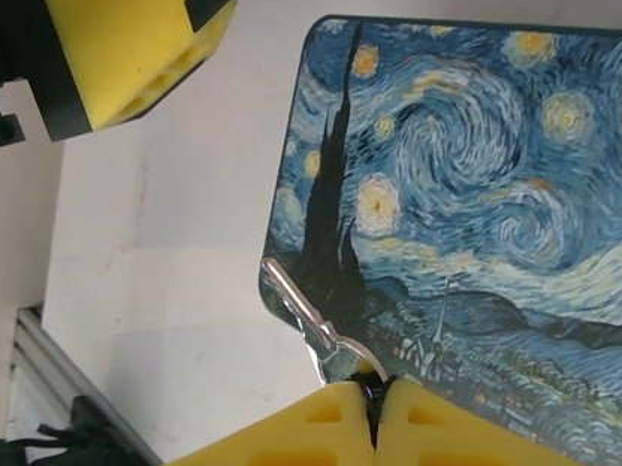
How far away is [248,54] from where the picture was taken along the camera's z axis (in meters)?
0.406

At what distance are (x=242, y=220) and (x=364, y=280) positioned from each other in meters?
0.202

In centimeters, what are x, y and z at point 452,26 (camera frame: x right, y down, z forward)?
(4.7, -6.9, 18.8)

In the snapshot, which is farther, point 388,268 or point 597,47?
point 388,268

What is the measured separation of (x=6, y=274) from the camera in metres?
0.745

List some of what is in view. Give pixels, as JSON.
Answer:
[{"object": "key", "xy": [302, 309]}]

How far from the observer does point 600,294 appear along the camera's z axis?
0.496 feet

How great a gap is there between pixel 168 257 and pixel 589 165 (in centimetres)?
38.6

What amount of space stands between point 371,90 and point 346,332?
9.2cm

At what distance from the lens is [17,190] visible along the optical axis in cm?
72.5

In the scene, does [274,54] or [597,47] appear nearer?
[597,47]

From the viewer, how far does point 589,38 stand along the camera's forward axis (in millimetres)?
152

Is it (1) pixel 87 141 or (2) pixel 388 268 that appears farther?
(1) pixel 87 141

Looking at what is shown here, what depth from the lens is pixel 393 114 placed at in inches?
8.14

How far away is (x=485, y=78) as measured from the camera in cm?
17.8

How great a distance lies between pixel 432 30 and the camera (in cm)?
19.4

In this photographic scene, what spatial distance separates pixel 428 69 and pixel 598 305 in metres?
0.095

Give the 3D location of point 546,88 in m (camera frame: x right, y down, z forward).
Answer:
(0.068, -0.042, 0.162)
